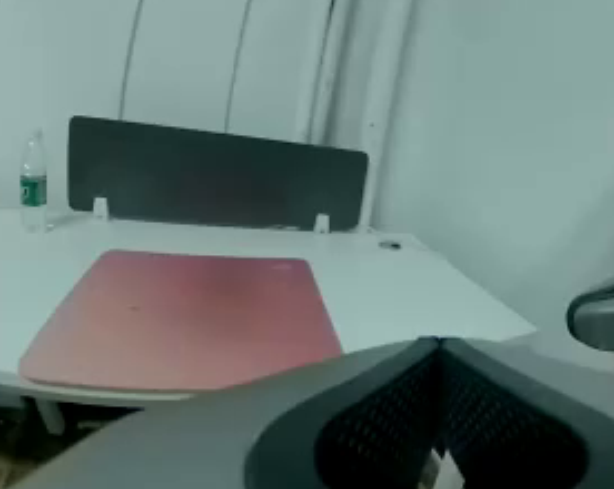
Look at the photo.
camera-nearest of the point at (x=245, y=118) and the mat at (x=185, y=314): mat at (x=185, y=314)
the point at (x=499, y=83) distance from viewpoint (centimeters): 68.5
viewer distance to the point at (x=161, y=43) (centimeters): 86.0
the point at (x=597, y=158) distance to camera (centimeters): 45.0
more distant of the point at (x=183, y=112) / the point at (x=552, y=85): point at (x=183, y=112)
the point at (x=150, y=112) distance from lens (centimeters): 92.6
